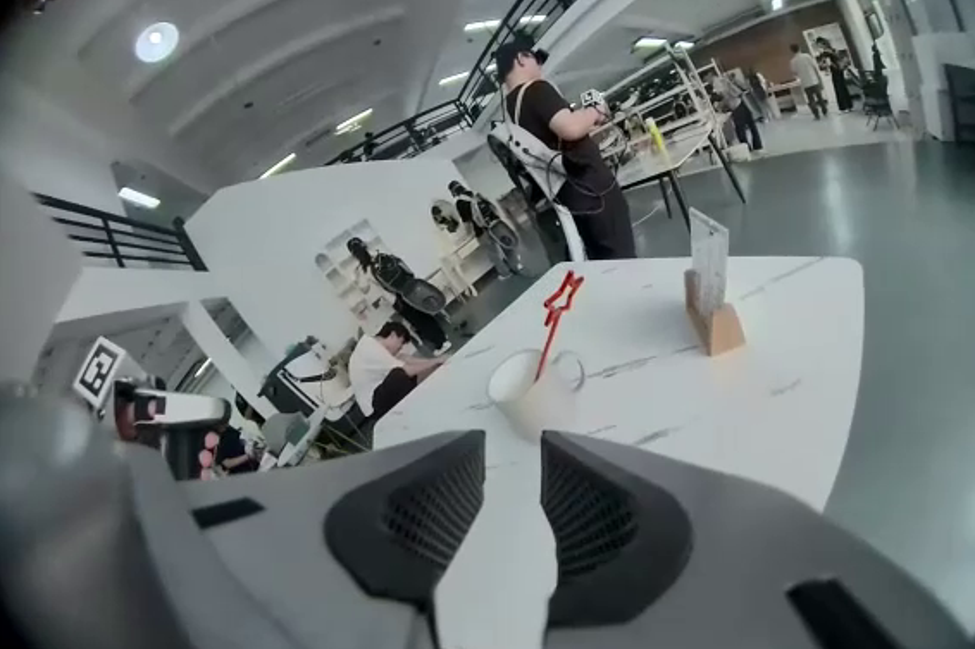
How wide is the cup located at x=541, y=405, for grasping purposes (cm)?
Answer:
A grasp on the cup located at x=541, y=405 requires a jaw opening of about 10.6 centimeters.
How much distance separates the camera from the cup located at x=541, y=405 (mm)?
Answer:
The depth of the cup located at x=541, y=405 is 276 millimeters.
